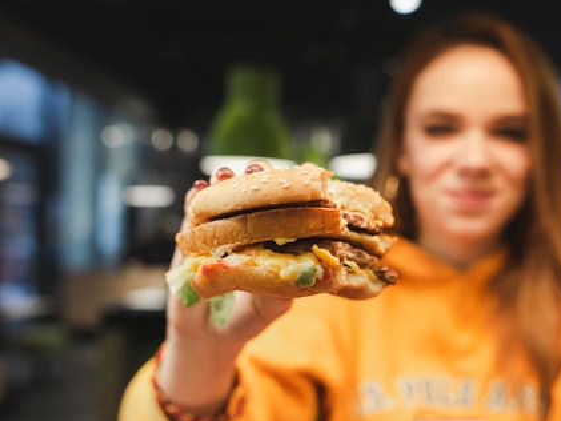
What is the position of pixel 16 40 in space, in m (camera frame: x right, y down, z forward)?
(-2.82, -1.82, 6.70)

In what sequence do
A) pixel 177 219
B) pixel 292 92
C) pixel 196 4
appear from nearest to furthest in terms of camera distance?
pixel 196 4, pixel 177 219, pixel 292 92

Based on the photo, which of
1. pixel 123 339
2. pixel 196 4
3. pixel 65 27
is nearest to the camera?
pixel 123 339

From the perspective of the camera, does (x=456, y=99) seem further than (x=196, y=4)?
No

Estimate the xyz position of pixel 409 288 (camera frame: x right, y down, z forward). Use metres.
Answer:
(0.30, 0.18, 1.44)

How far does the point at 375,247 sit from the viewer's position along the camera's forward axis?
0.82 m

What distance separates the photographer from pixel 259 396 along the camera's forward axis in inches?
50.2

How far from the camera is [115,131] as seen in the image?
1095cm

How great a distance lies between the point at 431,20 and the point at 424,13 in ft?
0.40

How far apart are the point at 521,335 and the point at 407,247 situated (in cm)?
31

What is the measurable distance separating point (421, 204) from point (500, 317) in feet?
1.21

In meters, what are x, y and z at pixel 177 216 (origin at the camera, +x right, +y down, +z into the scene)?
(-1.34, 0.08, 8.17)

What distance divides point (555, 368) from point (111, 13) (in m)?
5.36

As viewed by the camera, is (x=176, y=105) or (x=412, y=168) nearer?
(x=412, y=168)

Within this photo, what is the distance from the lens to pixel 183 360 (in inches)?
38.6

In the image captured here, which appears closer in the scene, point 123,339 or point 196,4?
point 123,339

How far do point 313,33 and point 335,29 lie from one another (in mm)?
293

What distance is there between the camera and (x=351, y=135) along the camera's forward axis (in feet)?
17.4

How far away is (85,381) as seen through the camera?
729cm

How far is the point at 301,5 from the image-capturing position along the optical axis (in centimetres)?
544

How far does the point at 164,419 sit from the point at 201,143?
33.3ft

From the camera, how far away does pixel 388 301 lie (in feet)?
4.70

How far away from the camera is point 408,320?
4.63ft
